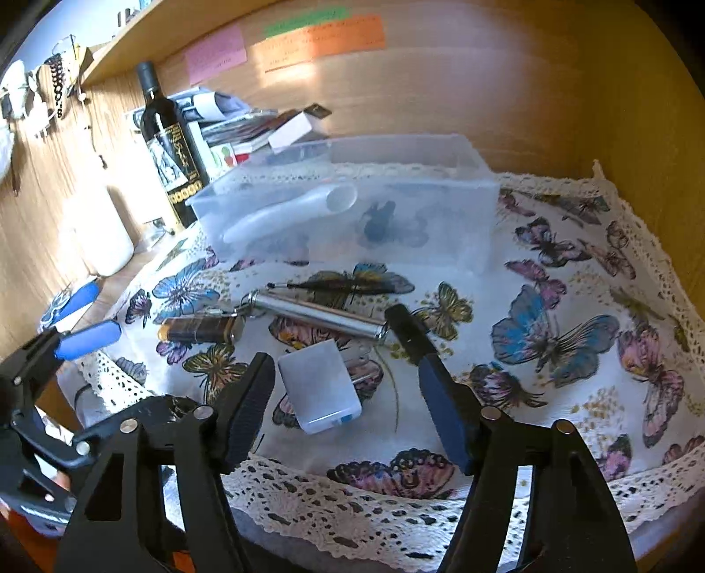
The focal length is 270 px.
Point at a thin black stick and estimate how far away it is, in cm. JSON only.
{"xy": [335, 285], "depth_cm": 20.2}
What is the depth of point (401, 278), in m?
0.20
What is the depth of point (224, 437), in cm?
6.5
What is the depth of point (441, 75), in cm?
28.3
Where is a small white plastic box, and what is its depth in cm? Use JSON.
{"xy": [320, 386], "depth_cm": 11.3}
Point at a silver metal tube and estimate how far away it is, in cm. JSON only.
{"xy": [317, 315], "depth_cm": 17.3}
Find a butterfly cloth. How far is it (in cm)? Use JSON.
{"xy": [551, 335], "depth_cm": 13.8}
